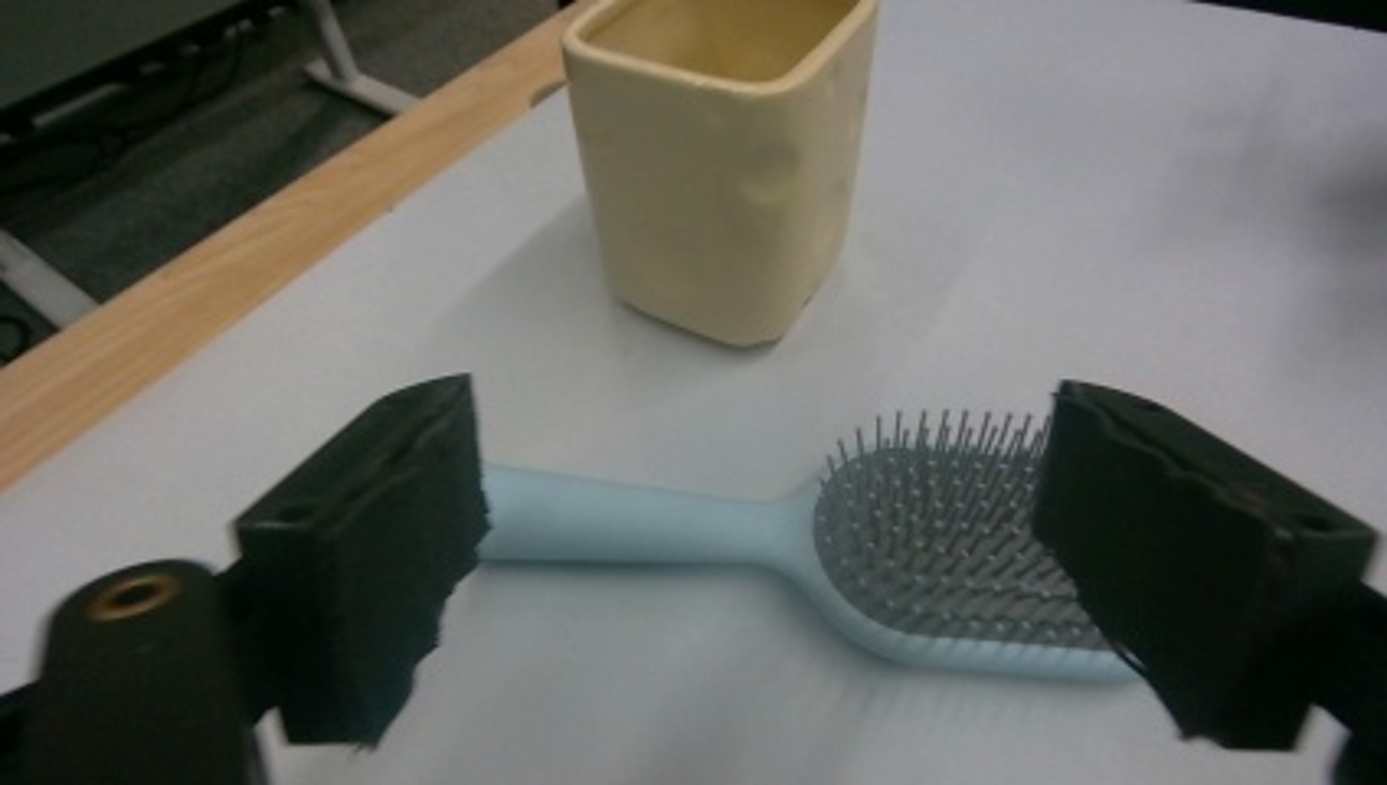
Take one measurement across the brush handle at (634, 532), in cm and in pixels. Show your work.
Real span: about 2.3 cm
Opposite edges: (631, 562), (641, 487)
Span in the image = sqrt((641 - 631)^2 + (562 - 487)^2) = 76 px
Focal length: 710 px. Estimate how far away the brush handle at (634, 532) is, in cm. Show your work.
Depth = focal length * real span / span in the image = 710 * 2.3 / 76 = 21.5 cm
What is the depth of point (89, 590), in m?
0.062
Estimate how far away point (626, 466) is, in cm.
25.1
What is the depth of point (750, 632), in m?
0.213
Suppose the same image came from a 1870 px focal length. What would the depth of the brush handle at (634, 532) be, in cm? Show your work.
Depth = focal length * real span / span in the image = 1870 * 2.3 / 76 = 56.6 cm
